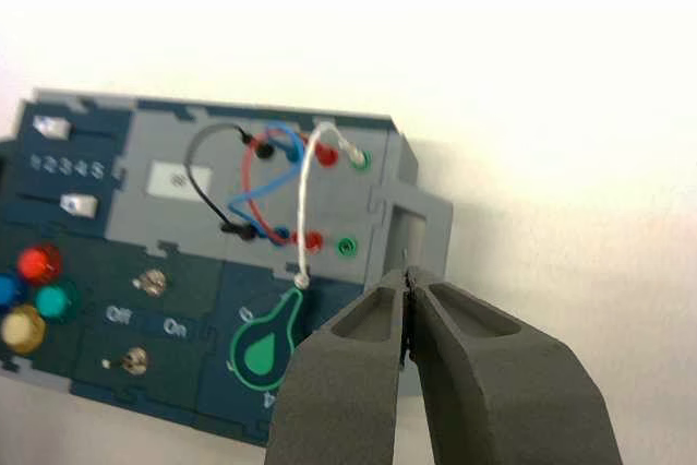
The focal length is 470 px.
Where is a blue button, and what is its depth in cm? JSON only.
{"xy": [4, 285], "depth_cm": 34.2}
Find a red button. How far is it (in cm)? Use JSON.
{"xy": [39, 258], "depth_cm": 33.8}
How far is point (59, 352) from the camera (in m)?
0.330
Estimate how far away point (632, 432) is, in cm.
32.1
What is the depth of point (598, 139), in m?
0.359
